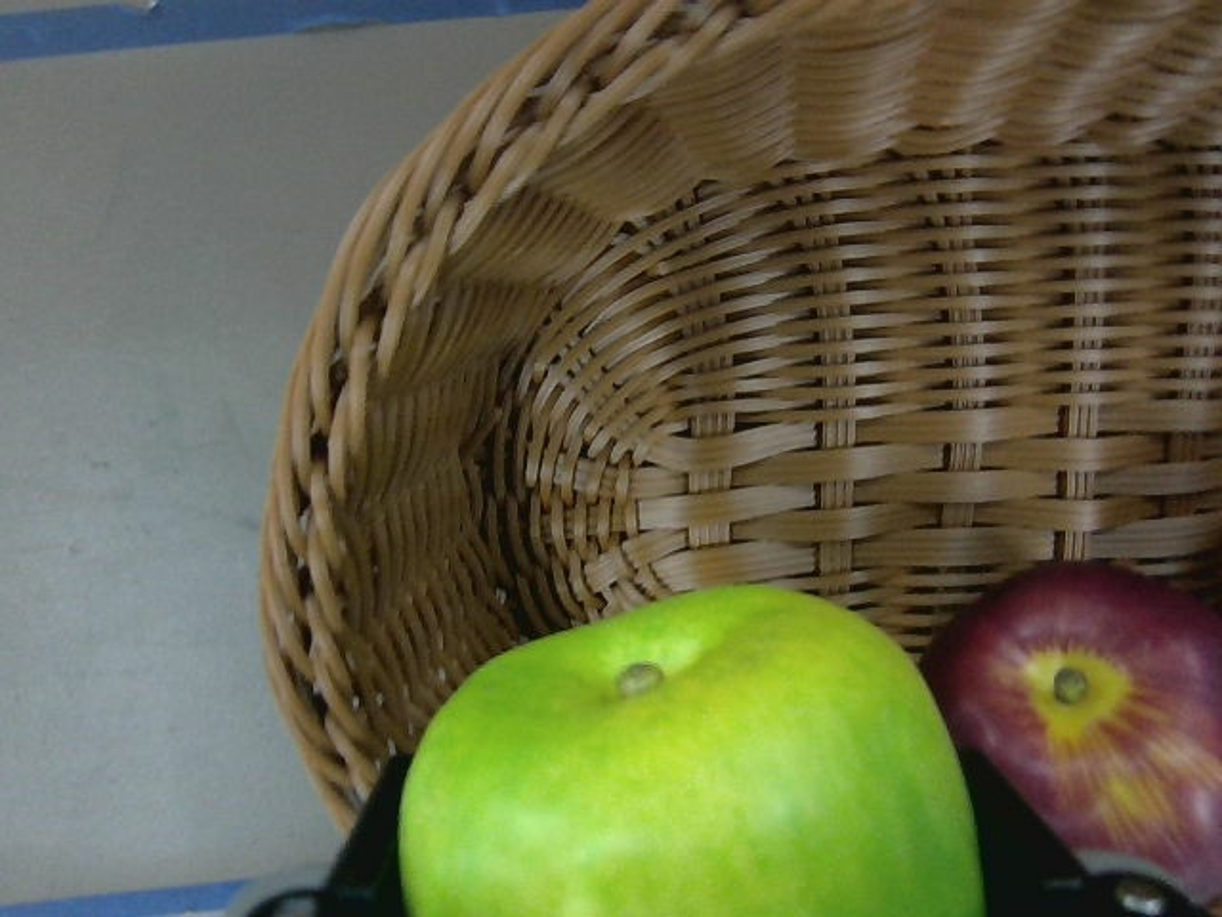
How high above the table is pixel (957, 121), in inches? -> 0.8 inches
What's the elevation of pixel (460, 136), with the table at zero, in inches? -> 2.7 inches
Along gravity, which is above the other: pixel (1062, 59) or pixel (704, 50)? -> pixel (704, 50)
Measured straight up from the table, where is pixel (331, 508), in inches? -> 2.9 inches
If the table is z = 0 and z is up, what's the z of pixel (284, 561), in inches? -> 2.8 inches
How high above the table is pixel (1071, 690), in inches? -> 2.5 inches
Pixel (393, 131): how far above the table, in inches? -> 0.0 inches
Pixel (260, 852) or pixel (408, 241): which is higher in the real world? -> pixel (408, 241)
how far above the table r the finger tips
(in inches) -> 3.5 inches
